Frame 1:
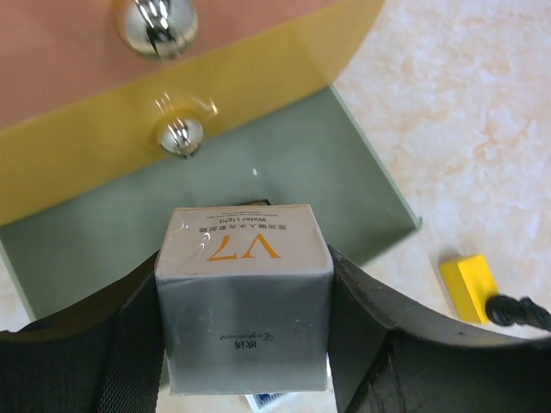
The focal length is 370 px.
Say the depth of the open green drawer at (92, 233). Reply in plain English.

The distance from the camera to the open green drawer at (92, 233) is 25cm.

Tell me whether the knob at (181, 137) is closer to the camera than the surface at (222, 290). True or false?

False.

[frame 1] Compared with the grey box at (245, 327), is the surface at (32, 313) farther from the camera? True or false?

True.

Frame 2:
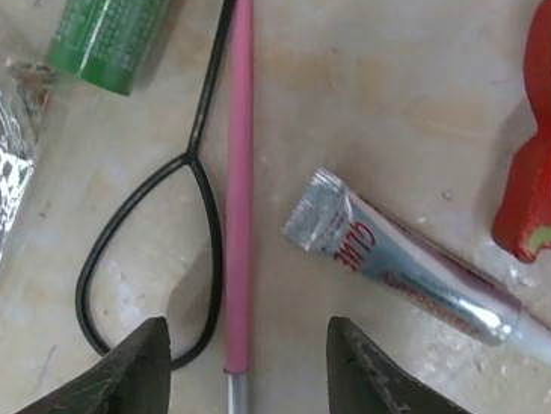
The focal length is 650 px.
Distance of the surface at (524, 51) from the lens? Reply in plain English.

From the lens, the surface at (524, 51) is about 14cm away.

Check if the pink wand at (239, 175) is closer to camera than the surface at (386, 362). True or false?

False.

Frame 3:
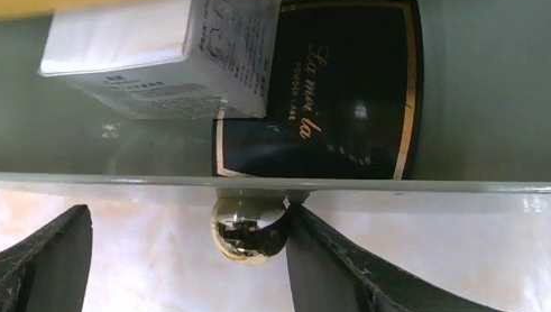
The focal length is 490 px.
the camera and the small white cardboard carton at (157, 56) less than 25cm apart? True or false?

True.

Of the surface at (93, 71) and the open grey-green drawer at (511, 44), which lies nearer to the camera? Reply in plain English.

Of the surface at (93, 71) and the open grey-green drawer at (511, 44), the lower depth value goes to the surface at (93, 71).

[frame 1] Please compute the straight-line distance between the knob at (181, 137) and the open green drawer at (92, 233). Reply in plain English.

Between the knob at (181, 137) and the open green drawer at (92, 233), the distance is 13cm.

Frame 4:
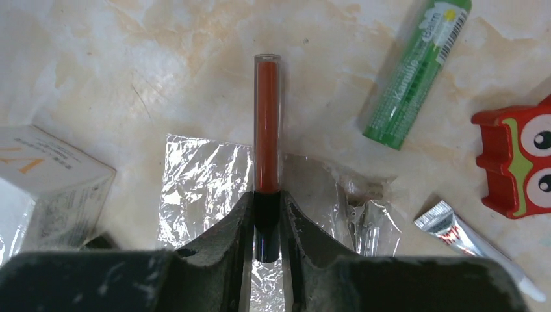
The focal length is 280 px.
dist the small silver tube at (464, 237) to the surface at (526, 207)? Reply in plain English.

The direct distance between the small silver tube at (464, 237) and the surface at (526, 207) works out to 3cm.

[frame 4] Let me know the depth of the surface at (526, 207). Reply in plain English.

The camera sees the surface at (526, 207) at a depth of 12cm.

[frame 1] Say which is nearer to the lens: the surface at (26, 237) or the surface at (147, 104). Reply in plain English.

Measured from the camera, the closer of the surface at (26, 237) and the surface at (147, 104) is the surface at (147, 104).

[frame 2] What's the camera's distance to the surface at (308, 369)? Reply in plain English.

The surface at (308, 369) sits 15cm from the camera.

